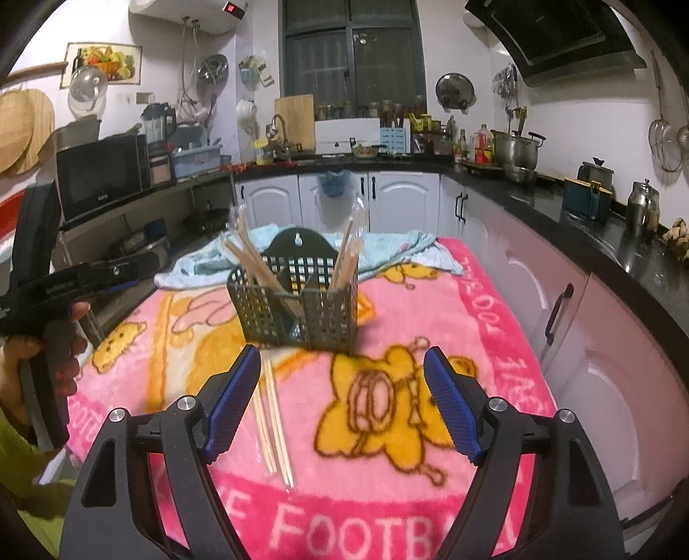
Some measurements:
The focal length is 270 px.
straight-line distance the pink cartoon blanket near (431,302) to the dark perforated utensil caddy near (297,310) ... 24.9 cm
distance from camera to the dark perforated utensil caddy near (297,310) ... 34.5 cm
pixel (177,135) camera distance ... 110.8 cm
